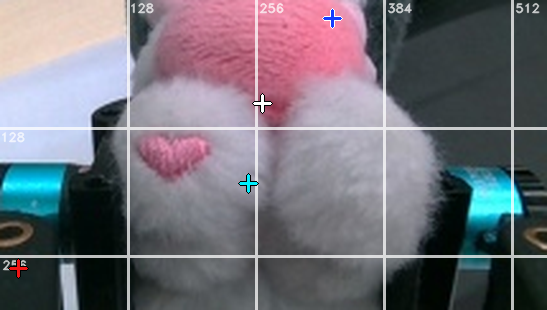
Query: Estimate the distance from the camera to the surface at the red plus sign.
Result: 6.3 cm
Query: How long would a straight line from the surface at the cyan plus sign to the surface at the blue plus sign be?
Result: 2.6 cm
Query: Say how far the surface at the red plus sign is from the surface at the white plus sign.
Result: 3.6 cm
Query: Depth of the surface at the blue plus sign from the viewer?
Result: 7.5 cm
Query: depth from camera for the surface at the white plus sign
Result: 7.0 cm
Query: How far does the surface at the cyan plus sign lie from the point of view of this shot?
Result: 6.7 cm
